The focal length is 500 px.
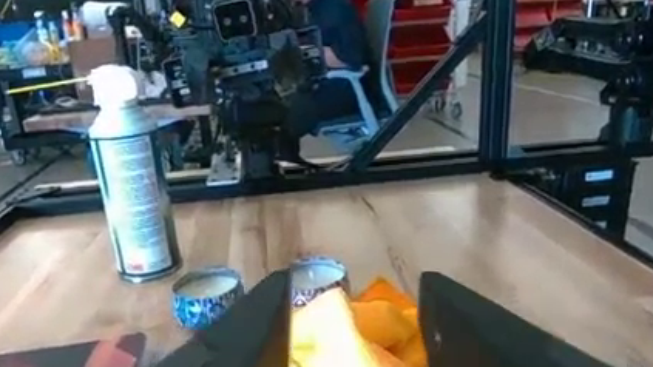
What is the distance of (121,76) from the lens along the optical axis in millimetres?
497

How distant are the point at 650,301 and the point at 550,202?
0.241 metres

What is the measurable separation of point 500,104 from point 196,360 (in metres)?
0.770

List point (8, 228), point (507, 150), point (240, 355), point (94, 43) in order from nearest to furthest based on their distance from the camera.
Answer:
1. point (240, 355)
2. point (8, 228)
3. point (507, 150)
4. point (94, 43)

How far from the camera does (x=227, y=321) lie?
0.253 ft

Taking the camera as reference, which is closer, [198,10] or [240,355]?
[240,355]

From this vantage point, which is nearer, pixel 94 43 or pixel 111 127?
pixel 111 127

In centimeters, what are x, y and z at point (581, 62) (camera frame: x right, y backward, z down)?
(41.9, -84.4, -19.9)

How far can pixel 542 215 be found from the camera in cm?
61.8

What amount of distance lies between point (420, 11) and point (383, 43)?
1.528 m

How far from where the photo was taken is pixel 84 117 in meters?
2.058

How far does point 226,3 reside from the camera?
55.8 centimetres

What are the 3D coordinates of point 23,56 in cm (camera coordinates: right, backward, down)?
(-248.6, -403.3, -104.5)

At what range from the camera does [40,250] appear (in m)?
0.600

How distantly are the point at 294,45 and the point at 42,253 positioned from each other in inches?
15.40

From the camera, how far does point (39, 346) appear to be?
0.406m

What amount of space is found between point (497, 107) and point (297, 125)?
30.5 centimetres

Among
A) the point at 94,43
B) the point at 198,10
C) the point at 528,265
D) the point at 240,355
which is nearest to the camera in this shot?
the point at 240,355

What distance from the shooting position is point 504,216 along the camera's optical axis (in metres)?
0.625

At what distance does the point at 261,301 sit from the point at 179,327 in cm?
37.2

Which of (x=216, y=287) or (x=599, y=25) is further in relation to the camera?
(x=599, y=25)

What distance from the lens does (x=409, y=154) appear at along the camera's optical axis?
82.6cm

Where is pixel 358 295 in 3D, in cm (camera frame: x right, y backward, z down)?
(3.0, -46.4, 10.5)
